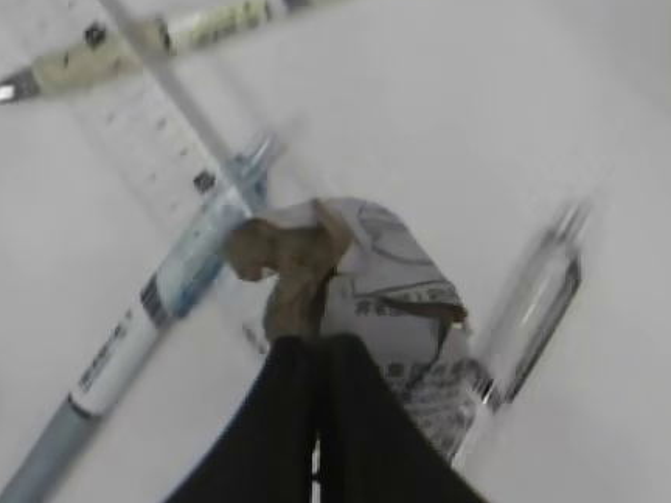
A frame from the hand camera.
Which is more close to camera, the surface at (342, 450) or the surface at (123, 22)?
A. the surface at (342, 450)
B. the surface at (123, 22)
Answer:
A.
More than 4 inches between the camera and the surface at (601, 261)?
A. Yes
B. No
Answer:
A.
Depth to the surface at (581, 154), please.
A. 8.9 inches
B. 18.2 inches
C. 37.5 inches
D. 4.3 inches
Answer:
A.
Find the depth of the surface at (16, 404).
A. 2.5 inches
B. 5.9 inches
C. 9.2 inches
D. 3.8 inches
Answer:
C.
